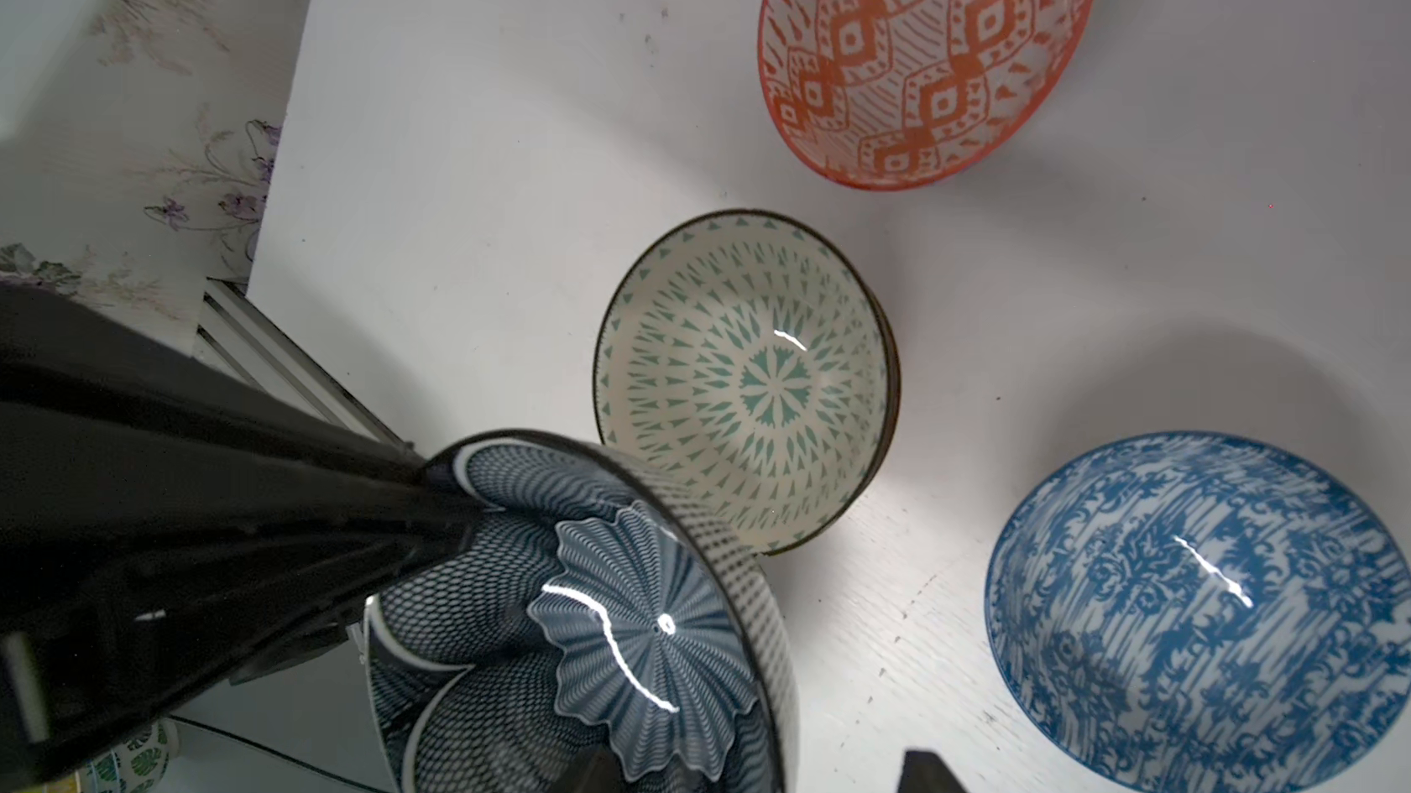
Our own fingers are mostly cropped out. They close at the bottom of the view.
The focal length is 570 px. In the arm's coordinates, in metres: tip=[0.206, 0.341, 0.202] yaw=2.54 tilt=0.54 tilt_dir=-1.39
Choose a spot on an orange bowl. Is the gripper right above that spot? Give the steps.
Orange bowl: at (911, 55)
Where the gripper would land: (761, 759)
Gap right in the picture ≈ -0.001 m
Gap up in the picture ≈ 0.201 m
Picture right, in the arm's axes = (cos(yaw), sin(yaw)) = (cos(2.54), sin(2.54)) = (-0.824, 0.566)
Picture up, in the arm's axes = (-sin(yaw), cos(yaw)) = (-0.566, -0.824)
Move = gap right × picture right + gap up × picture up = -0.001 × (-0.824, 0.566) + 0.201 × (-0.566, -0.824) = (-0.113, -0.166) m
New position = tip + move = (0.206, 0.341) + (-0.113, -0.166) = (0.093, 0.175) m
Length of the move = √((-0.113)² + (-0.166)²) = 0.201 m
Lined up (within 0.02 m)? 0.201 ≥ 0.02, so no
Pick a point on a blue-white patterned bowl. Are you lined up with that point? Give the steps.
Blue-white patterned bowl: at (1207, 618)
Where the gripper would land: (761, 759)
Gap right in the picture ≈ 0.118 m
Gap up in the picture ≈ -0.018 m (measured in the arm's xy plane; from this camera angle, the point appears above the landing spot)
Picture right, in the arm's axes = (cos(yaw), sin(yaw)) = (cos(2.54), sin(2.54)) = (-0.824, 0.566)
Picture up, in the arm's axes = (-sin(yaw), cos(yaw)) = (-0.566, -0.824)
Move = gap right × picture right + gap up × picture up = 0.118 × (-0.824, 0.566) + (-0.018) × (-0.566, -0.824) = (-0.087, 0.082) m
New position = tip + move = (0.206, 0.341) + (-0.087, 0.082) = (0.119, 0.423) m
Length of the move = √((-0.087)² + 0.082²) = 0.120 m
Lined up (within 0.02 m)? 0.120 ≥ 0.02, so no
